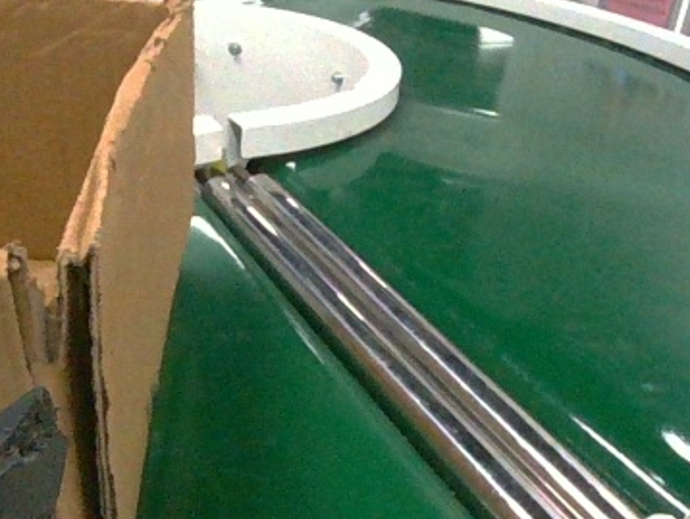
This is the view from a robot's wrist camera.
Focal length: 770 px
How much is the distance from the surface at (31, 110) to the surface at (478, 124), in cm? about 58 centimeters
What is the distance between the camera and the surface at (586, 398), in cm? about 50 centimeters
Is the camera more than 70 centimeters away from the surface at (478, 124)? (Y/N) Y
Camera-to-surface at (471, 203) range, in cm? about 75 centimeters
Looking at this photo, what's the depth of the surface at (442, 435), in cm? about 45 centimeters
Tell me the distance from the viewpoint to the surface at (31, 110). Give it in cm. about 48 centimeters
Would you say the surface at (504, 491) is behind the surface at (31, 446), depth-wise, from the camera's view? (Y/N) Y
